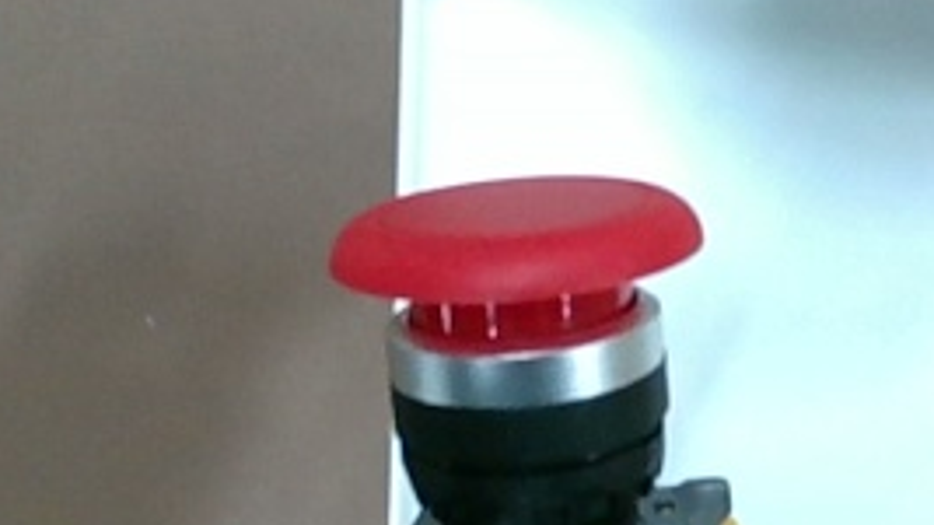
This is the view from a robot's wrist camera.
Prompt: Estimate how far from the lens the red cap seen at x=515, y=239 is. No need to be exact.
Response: 14 centimetres

